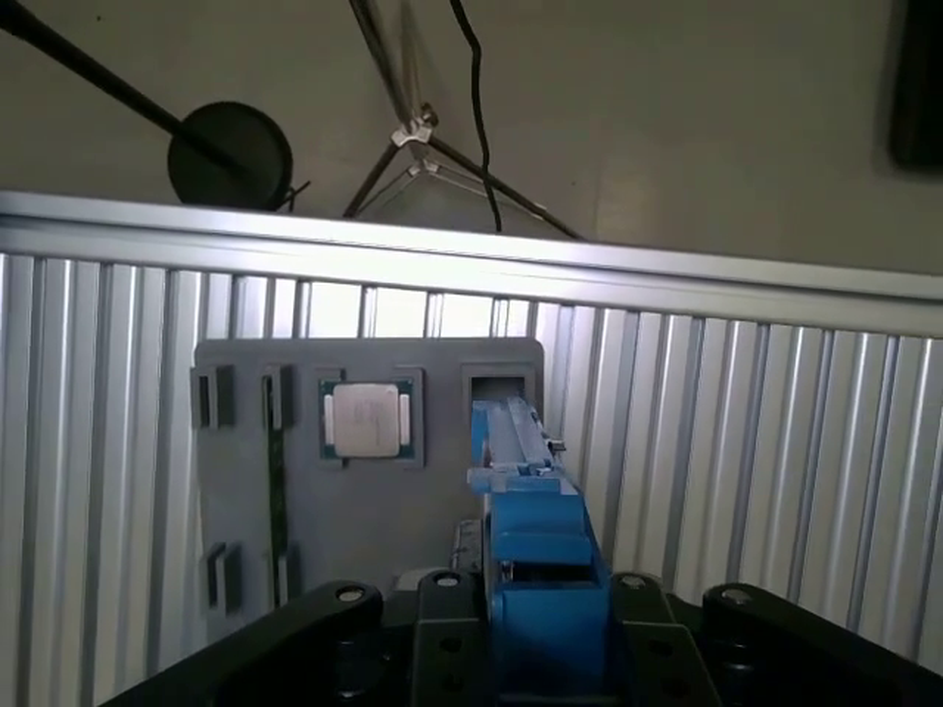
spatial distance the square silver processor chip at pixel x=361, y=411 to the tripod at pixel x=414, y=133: 53 centimeters
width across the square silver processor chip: 4 centimeters
